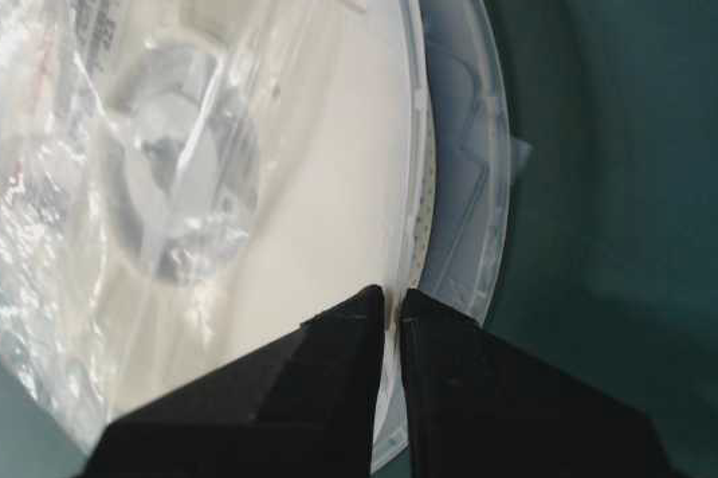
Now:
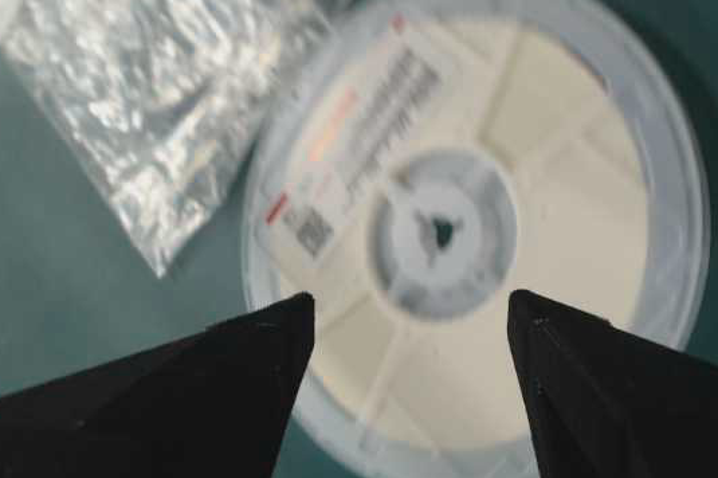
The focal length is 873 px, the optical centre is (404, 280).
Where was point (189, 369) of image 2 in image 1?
on the gripper
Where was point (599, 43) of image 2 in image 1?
out of view
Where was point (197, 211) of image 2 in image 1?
hidden
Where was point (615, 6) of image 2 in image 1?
out of view
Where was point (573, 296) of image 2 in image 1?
out of view
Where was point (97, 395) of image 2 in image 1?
on the gripper
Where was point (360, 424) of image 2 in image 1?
out of view
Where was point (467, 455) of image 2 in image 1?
out of view
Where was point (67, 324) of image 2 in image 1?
out of view
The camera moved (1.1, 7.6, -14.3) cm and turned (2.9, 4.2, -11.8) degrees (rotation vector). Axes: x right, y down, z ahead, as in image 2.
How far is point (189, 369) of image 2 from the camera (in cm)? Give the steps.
In image 1: it moves with the camera, so can't triangulate
Depth by eye ≈ 10.8 cm
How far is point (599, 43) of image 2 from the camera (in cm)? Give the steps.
In image 1: out of view, so can't triangulate
Depth by eye ≈ 26.6 cm
